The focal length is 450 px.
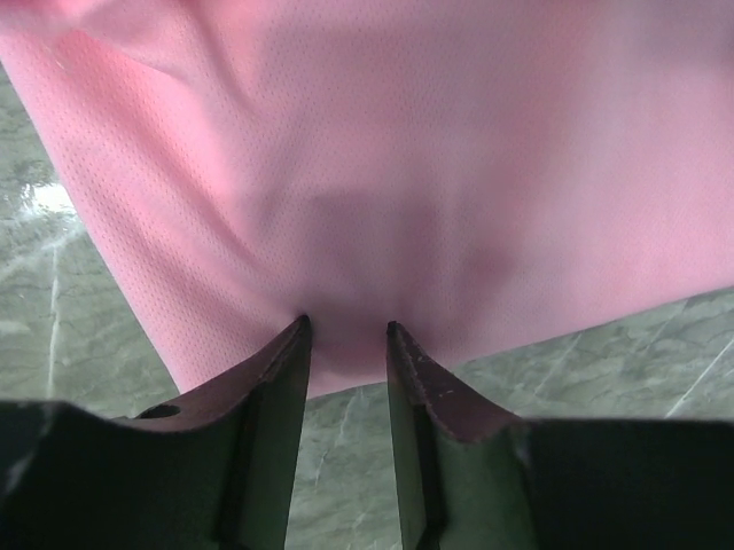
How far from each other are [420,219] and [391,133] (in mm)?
27

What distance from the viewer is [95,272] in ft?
0.435

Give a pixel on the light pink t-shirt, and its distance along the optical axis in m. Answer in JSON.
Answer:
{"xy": [459, 171], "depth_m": 0.132}

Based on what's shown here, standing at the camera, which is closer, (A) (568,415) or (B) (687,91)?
(B) (687,91)

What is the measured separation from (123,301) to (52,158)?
0.046 m

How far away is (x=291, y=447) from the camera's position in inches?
4.79

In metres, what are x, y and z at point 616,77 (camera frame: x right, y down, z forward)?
(0.073, -0.058, 0.129)

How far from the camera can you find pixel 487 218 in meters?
0.139

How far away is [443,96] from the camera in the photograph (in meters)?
0.123

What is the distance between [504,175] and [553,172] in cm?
1.6

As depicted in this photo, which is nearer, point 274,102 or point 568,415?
point 274,102

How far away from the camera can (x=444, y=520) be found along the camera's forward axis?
0.203ft

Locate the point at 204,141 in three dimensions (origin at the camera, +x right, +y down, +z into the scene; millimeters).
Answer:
(-43, -36, 118)

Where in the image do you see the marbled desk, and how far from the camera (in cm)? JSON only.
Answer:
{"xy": [69, 287], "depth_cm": 13.3}

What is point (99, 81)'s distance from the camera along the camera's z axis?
0.358 ft

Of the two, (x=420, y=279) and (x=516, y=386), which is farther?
(x=516, y=386)

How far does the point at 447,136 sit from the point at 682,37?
0.241ft

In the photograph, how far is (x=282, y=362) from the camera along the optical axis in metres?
0.107

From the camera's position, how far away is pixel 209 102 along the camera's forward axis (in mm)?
114
